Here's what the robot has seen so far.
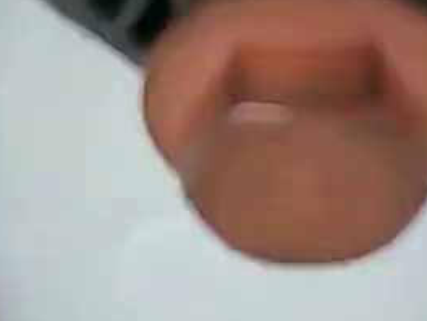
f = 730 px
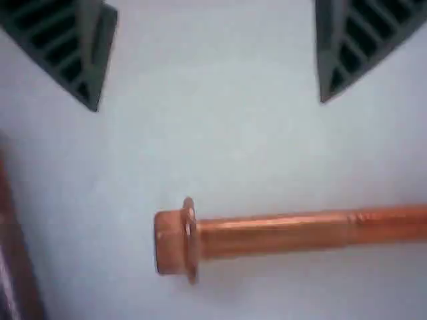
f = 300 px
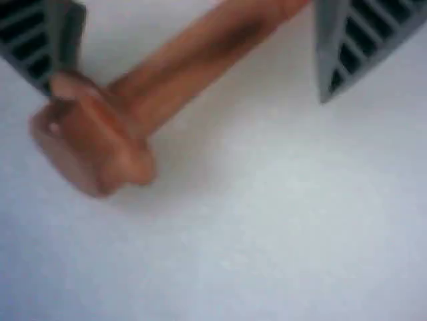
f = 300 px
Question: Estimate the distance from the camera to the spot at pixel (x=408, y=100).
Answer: 140 millimeters

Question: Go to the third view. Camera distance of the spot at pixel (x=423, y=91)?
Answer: 138 millimeters

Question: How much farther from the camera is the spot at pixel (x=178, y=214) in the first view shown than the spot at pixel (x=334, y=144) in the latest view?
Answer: 145 millimeters

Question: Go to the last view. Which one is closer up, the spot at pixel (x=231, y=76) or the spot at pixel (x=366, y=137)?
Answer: the spot at pixel (x=231, y=76)

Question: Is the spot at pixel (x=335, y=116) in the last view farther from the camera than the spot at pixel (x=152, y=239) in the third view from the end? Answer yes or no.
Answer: no

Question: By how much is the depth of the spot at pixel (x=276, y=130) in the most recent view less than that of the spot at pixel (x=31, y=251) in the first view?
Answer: 145 millimeters

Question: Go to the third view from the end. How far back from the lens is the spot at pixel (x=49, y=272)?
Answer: 282 millimeters

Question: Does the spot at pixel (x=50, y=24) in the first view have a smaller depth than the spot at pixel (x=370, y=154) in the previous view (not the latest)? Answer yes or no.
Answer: no

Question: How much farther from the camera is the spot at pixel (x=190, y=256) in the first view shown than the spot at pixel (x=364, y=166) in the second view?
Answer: 90 millimeters

